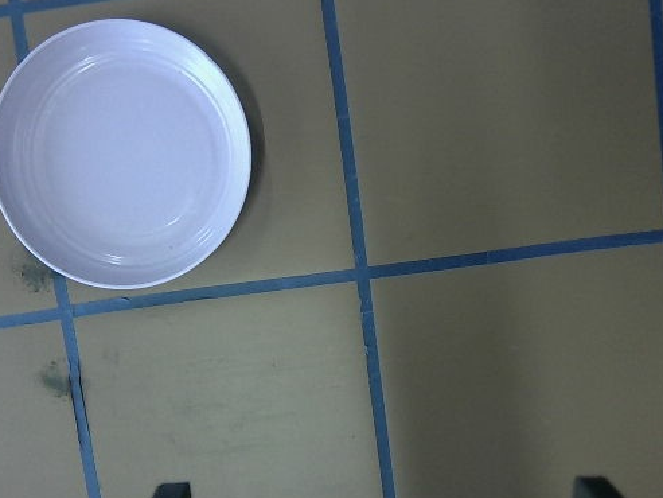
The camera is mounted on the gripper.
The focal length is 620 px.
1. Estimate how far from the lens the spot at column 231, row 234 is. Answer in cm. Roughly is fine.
About 49 centimetres.
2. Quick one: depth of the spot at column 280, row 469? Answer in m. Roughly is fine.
About 0.50 metres.
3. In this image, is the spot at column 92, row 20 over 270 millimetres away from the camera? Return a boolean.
True
